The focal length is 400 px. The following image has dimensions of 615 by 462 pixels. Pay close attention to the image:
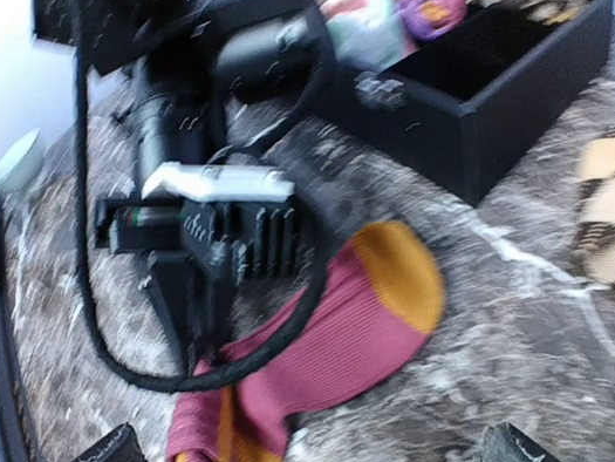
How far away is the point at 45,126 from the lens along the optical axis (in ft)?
2.01

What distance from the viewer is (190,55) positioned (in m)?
0.21

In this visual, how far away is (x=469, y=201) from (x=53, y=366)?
0.34 m

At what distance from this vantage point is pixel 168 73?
202 millimetres

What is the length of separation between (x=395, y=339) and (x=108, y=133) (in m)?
0.49

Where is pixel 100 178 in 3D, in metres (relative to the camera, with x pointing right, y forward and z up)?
(-0.244, 0.429, 0.063)

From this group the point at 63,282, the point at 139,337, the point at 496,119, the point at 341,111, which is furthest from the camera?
the point at 63,282

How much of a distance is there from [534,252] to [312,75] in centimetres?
15.6

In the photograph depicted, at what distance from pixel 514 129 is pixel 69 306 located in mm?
374

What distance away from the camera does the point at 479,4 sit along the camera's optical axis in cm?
29.4

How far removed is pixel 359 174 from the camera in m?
0.29

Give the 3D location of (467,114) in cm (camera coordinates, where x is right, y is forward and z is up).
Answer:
(7.9, 18.1, 5.8)

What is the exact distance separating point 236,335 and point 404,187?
14.6 cm

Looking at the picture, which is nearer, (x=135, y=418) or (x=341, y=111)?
(x=135, y=418)

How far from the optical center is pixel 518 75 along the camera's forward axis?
0.19 metres

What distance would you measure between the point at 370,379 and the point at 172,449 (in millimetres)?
101

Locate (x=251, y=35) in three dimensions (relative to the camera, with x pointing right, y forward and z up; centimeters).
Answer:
(-2.8, 18.4, 9.8)

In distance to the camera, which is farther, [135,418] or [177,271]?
[135,418]

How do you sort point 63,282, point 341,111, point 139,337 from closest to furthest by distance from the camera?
point 139,337 → point 341,111 → point 63,282

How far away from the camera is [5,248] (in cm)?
43.5

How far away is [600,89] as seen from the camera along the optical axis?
0.26 metres

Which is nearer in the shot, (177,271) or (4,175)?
(177,271)

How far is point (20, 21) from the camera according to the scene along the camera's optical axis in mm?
494
